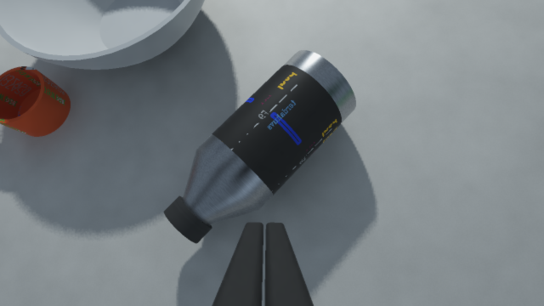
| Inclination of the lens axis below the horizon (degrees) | 70 deg |
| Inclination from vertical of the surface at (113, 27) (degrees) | 90 deg |
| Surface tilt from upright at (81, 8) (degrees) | 44 deg |
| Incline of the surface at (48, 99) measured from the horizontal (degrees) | 89 deg |
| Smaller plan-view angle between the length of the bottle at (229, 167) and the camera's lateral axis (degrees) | 46 deg |
